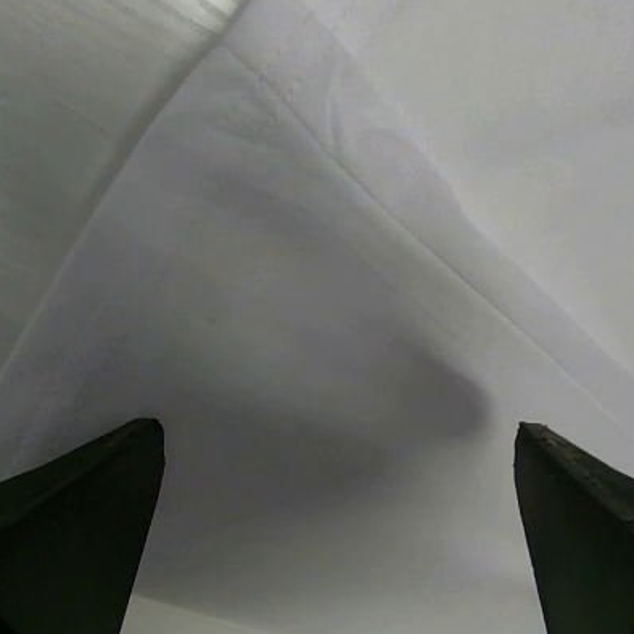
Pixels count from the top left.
Can you confirm the fabric at (436, 213) lies to the right of the end effector? Return a boolean.

True

How far must you still advance to be level with the fabric at (436, 213)? I need it in m.

Approx. 0.045 m.

